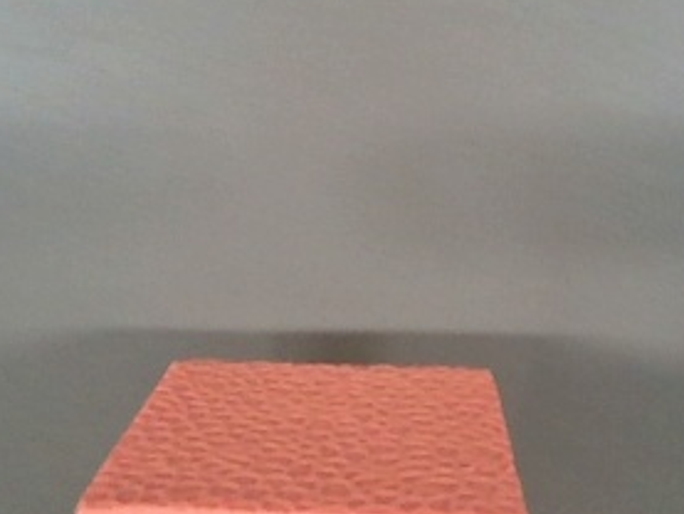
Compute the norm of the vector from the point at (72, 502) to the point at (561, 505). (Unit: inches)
roughly 4.6 in
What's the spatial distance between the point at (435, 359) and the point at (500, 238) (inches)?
~1.3 in
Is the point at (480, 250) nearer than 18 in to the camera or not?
yep
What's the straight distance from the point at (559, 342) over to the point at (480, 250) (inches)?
Around 1.1 in.
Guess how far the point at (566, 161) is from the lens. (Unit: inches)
8.5 in, roughly.
